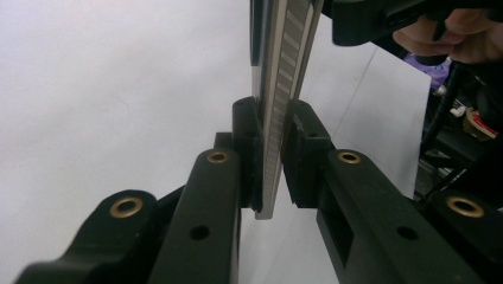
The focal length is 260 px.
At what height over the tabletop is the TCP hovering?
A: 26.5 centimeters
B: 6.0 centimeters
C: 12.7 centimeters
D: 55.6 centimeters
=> C: 12.7 centimeters
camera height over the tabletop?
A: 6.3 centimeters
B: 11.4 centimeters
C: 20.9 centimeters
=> C: 20.9 centimeters
